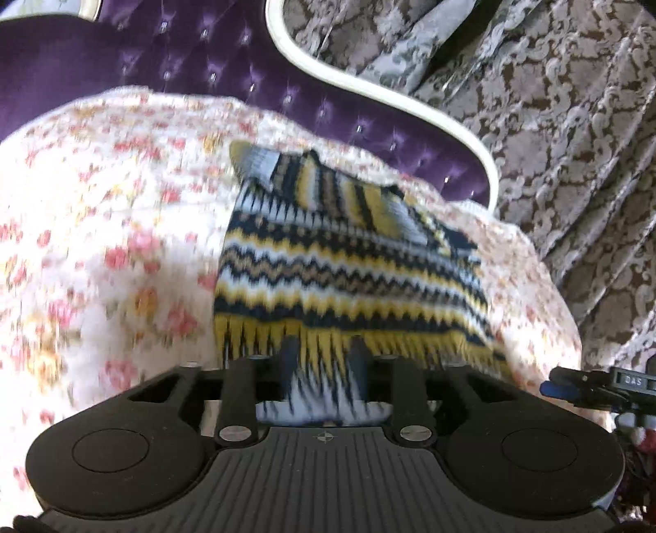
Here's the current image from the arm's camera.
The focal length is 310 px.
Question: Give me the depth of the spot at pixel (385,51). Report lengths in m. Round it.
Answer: Depth: 0.58 m.

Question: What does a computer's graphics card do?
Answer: It processes and renders the images that are shown on the screen.

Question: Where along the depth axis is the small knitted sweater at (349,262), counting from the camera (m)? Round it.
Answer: It's 0.33 m away.

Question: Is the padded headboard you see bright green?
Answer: No, it's purple.

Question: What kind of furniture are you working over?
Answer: A bed with floral bedding.

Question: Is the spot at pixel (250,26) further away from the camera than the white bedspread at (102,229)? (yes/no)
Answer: Yes

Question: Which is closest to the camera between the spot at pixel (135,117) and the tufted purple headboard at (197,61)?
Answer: It looks like the spot at pixel (135,117) is nearer.

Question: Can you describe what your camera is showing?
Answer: My black gripper is in front of a striped knit item lying on flower-patterned bedding, with a tufted headboard and patterned curtains behind.

